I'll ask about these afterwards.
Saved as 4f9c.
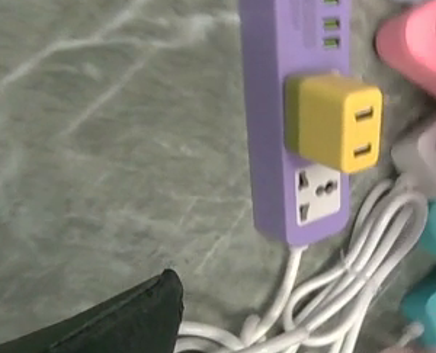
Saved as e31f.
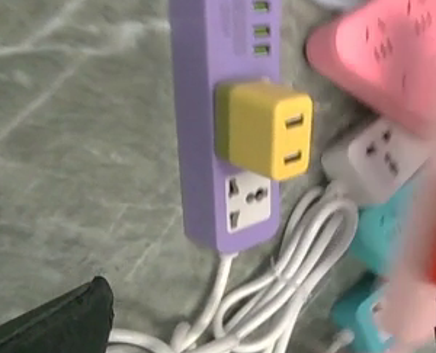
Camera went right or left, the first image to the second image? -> right
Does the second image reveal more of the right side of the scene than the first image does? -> yes
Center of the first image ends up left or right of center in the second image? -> left
